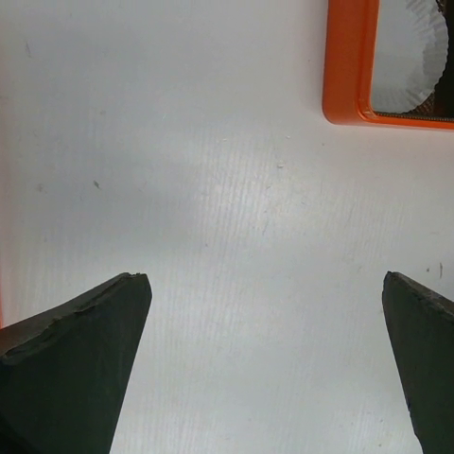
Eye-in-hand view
> Would you say the orange box seen at (x=351, y=80) is less than 40cm from the gripper's fingertips? Reply YES or NO.
YES.
